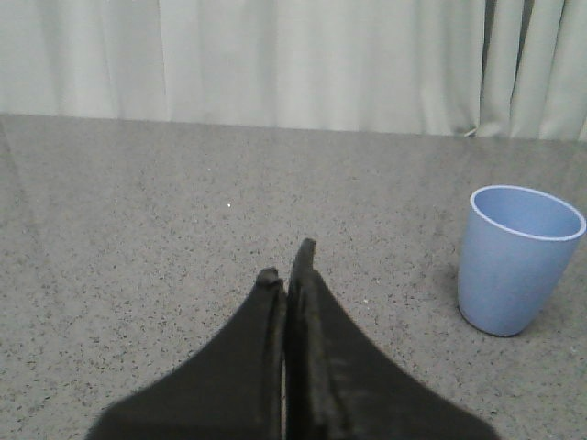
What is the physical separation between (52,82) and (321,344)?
0.816 meters

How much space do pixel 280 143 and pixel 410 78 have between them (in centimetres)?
23.9

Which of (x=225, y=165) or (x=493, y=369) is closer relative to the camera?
(x=493, y=369)

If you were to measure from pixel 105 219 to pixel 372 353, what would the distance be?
47.3 cm

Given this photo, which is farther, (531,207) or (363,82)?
(363,82)

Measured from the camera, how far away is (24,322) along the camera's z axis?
0.361 m

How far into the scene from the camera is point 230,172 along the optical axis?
0.611 meters

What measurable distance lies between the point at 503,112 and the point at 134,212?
608mm

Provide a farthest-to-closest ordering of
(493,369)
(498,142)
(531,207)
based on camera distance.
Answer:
(498,142)
(531,207)
(493,369)

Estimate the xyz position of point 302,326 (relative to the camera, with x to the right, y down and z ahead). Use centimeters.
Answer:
(0.2, 2.7, 9.5)

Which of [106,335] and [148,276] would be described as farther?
[148,276]

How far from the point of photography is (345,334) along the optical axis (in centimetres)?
8.6

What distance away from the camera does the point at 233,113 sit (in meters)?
0.767

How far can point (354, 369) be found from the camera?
0.241 feet

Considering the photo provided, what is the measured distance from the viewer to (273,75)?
74.0 cm

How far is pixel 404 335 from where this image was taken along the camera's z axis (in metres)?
0.365

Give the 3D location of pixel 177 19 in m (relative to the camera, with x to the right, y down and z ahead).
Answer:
(-0.178, -0.275, 0.691)

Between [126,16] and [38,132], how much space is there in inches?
8.92

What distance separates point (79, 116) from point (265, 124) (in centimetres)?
32.0

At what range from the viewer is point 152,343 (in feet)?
1.138

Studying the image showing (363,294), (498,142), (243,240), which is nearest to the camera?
(363,294)

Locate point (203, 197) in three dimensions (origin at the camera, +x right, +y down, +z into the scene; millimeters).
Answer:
(-111, -3, 549)

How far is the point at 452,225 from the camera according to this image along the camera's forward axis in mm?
517
